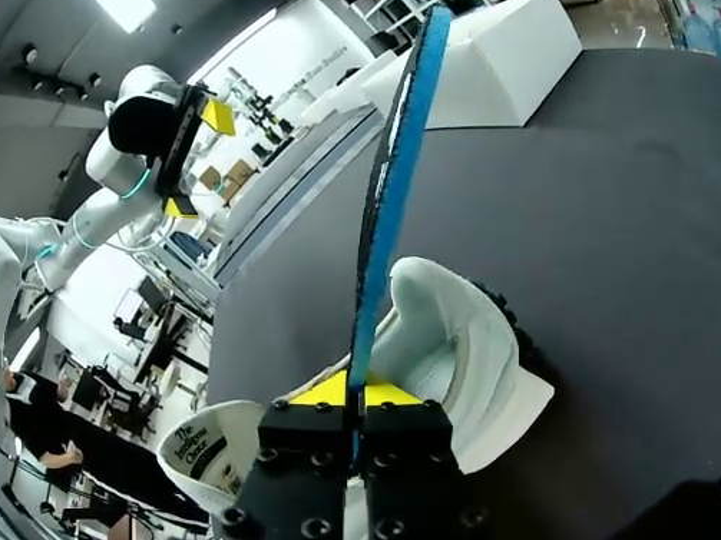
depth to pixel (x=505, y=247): 25.4 cm
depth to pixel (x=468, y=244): 29.0 cm
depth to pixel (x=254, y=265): 77.4 cm
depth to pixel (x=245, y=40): 343.2 cm
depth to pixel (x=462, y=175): 37.0 cm
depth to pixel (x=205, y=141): 197.1 cm
